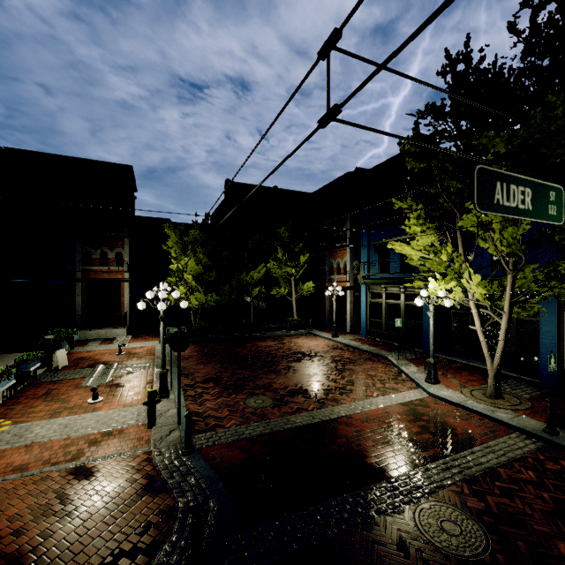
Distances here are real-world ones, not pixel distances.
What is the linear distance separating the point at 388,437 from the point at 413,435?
65 cm

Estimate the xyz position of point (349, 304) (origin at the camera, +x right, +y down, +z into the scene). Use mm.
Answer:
(4999, 1622, 21188)

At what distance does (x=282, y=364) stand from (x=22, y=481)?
934 cm

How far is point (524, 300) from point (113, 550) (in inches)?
443

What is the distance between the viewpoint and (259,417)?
26.4ft

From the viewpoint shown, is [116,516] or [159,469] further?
[159,469]

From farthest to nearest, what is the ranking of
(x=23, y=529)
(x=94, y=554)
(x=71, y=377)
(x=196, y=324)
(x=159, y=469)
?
(x=196, y=324)
(x=71, y=377)
(x=159, y=469)
(x=23, y=529)
(x=94, y=554)

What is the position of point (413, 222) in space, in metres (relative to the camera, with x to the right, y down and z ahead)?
(4.18, -1.93, 9.02)

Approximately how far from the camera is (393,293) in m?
17.2

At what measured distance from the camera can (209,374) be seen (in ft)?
38.5

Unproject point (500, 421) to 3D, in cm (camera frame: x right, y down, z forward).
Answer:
(586, 373, 757)

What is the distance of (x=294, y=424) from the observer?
762 cm

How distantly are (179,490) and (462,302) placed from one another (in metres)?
9.78

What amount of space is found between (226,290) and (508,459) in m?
16.5

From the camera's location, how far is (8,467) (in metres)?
5.69

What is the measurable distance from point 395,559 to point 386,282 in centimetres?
1468

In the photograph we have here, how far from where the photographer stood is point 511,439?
6895mm

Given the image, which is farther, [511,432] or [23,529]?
[511,432]

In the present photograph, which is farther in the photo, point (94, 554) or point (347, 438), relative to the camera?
point (347, 438)

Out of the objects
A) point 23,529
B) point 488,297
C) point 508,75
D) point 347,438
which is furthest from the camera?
point 488,297

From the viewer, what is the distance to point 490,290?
396 inches

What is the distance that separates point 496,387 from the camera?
8.95m

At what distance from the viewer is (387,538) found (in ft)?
13.9
